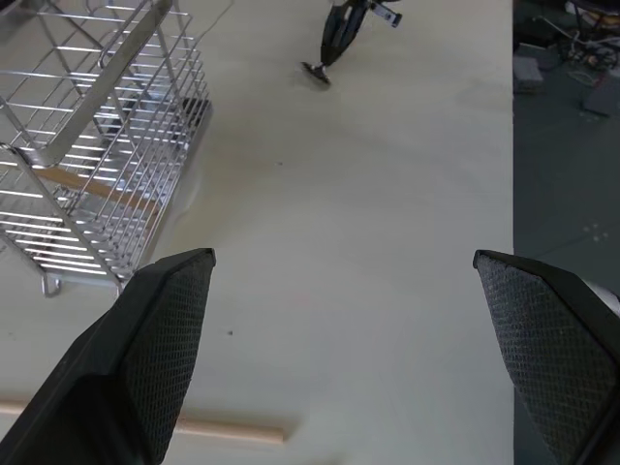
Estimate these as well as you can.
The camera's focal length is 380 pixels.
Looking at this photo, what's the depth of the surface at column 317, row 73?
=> 42.1 centimetres or so.
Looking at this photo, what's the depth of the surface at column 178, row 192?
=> 33.1 centimetres or so.
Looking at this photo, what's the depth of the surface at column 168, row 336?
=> 7.1 centimetres or so.
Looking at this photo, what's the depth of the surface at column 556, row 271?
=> 7.7 centimetres or so.
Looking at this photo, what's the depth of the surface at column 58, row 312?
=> 26.5 centimetres or so.
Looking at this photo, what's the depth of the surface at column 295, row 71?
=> 43.7 centimetres or so.
